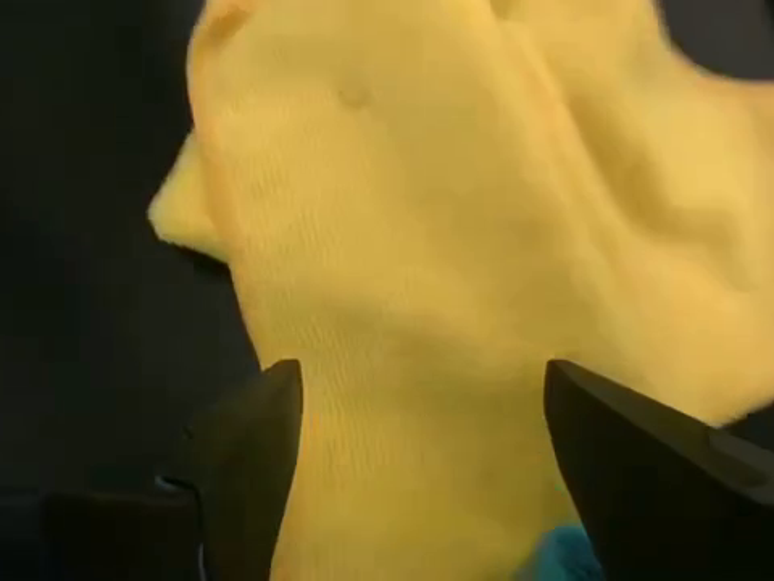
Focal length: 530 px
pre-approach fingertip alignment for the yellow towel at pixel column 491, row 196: right by 1.9 centimeters; up by 3.2 centimeters
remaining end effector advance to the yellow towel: 4.0 centimeters
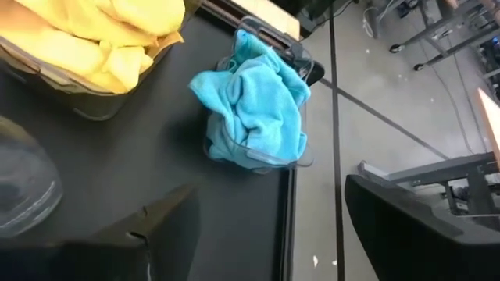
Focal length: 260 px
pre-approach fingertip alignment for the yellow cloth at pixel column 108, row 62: left by 16.6 centimeters; up by 4.0 centimeters
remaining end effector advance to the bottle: 6.6 centimeters
